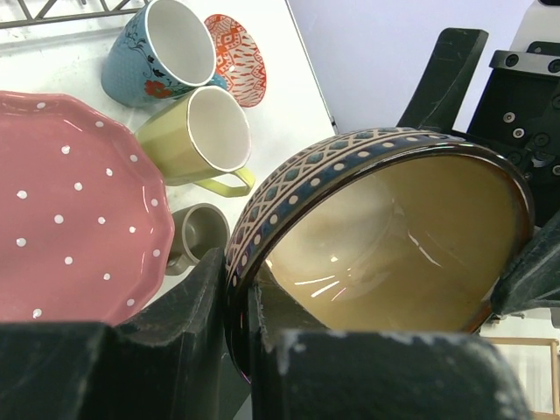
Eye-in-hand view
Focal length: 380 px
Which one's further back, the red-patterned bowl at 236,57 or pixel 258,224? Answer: The red-patterned bowl at 236,57
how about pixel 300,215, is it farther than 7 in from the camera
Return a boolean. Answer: False
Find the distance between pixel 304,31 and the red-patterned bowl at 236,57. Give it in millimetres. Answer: 329 mm
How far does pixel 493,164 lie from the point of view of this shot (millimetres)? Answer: 117 mm
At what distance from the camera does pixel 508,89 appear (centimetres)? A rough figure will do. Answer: 21 cm
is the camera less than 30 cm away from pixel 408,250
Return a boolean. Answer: True
